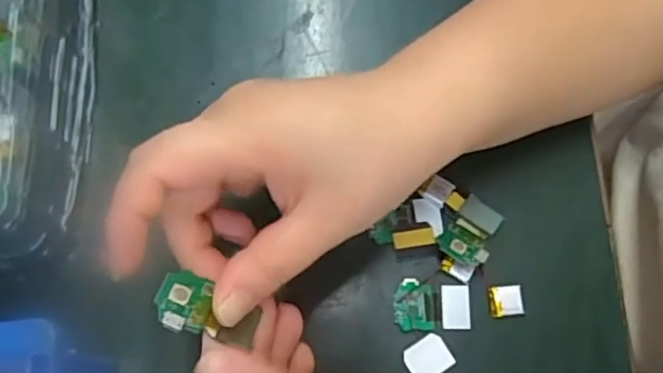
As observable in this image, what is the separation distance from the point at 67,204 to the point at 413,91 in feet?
0.57

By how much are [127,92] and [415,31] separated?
0.17 meters

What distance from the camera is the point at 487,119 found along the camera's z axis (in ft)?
0.87

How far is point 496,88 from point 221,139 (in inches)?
4.77

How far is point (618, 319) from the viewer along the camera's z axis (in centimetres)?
31.6

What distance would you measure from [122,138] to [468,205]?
7.48 inches

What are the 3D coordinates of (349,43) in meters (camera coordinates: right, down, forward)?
(0.010, -0.082, 0.358)

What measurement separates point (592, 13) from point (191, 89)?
0.687 feet

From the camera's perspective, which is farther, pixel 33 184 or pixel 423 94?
pixel 33 184

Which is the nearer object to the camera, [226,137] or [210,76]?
[226,137]

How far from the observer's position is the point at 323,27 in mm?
360

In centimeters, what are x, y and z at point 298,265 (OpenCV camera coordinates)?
(-1.2, 3.0, 23.6)

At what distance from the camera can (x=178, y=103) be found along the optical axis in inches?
13.64

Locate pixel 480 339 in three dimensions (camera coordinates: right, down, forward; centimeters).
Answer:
(7.3, 7.5, 30.7)

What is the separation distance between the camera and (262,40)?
0.36 m

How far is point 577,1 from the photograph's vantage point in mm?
284

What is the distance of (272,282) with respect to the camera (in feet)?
0.76

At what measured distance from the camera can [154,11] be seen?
366mm

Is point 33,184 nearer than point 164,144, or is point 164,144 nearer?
point 164,144

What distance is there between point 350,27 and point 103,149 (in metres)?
0.15

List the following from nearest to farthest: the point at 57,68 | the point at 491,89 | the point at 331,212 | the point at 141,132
the point at 331,212 → the point at 491,89 → the point at 57,68 → the point at 141,132

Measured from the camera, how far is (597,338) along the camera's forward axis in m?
0.31

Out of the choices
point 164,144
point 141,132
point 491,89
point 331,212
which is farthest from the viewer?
point 141,132
